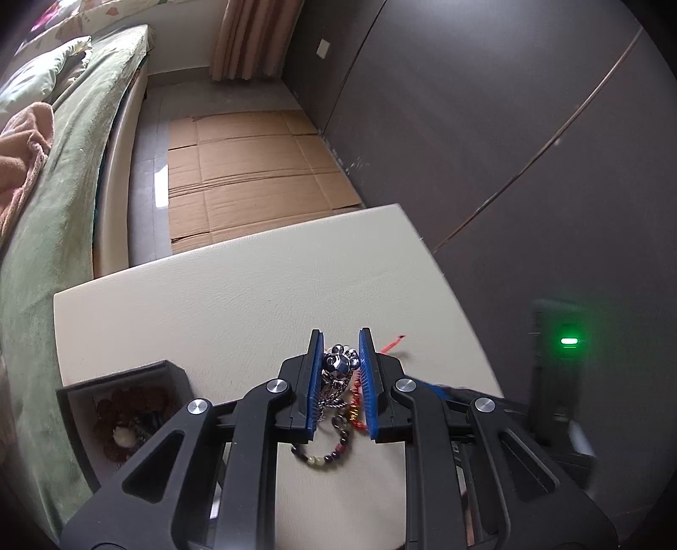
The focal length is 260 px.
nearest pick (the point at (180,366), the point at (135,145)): the point at (180,366)
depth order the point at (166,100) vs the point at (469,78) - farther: the point at (166,100)
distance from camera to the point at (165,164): 0.770 m
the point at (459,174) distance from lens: 0.606 m
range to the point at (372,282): 0.280 m
